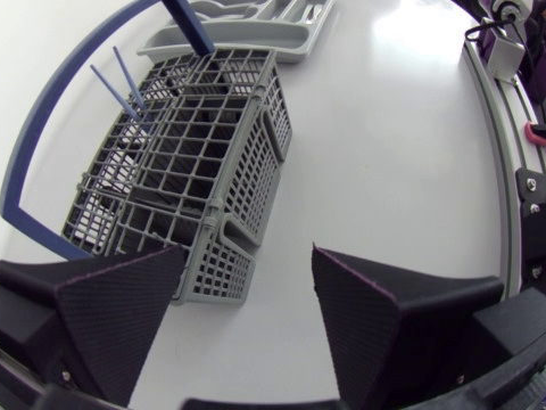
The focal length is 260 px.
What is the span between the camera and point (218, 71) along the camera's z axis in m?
0.20

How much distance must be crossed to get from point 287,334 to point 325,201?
0.14 m

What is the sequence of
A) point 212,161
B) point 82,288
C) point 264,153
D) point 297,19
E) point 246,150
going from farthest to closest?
point 297,19
point 264,153
point 246,150
point 212,161
point 82,288

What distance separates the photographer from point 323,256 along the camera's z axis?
91 mm

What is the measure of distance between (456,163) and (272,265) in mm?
239

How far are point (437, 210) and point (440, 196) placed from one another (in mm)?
17

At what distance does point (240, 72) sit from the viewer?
192 millimetres

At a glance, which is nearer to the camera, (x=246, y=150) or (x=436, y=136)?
(x=246, y=150)

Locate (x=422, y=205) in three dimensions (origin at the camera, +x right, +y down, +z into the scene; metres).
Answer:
(0.156, 0.003, 0.237)

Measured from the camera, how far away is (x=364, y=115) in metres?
0.29

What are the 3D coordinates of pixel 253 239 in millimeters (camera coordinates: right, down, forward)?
(-18, 31, 231)

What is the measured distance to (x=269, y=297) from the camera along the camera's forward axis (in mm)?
237

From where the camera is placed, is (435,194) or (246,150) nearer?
(246,150)

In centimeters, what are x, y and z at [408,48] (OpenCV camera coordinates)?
(23.1, -25.5, 32.9)

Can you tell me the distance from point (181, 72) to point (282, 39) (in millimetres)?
258

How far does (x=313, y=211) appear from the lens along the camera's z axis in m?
0.26

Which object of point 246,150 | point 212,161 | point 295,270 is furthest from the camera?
point 295,270

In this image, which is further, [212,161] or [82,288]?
[212,161]

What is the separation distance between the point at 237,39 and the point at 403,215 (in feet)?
1.36

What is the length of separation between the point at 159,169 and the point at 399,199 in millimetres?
227

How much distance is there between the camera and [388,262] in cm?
22.5

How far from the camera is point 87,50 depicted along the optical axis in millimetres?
96

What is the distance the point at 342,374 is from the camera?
6.8 centimetres
